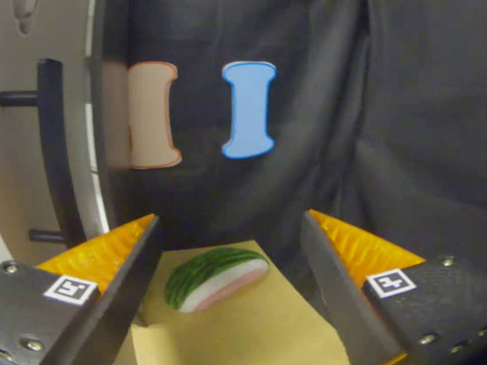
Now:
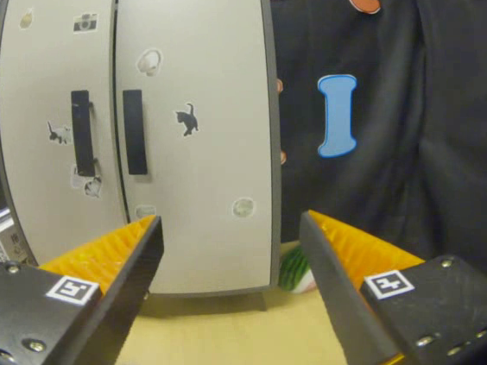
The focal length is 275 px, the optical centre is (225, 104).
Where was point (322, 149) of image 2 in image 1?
[227, 149]
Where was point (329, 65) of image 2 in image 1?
[241, 49]
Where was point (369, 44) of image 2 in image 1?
[297, 28]
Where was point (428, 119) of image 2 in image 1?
[368, 119]
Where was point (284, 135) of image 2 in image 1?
[178, 131]
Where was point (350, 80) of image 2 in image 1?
[266, 69]
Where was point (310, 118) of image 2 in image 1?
[213, 111]
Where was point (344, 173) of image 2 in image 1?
[256, 177]
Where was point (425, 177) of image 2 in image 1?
[361, 185]
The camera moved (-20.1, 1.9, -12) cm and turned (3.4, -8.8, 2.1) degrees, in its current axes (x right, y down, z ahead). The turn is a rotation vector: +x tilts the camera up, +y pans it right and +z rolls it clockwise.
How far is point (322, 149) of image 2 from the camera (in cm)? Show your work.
Match in image 1: (227, 149)
Lens distortion: too large to triangulate
Depth ≈ 88.1 cm
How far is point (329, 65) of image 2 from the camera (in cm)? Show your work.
Match in image 1: (241, 49)
Lens distortion: too large to triangulate
Depth ≈ 88.5 cm
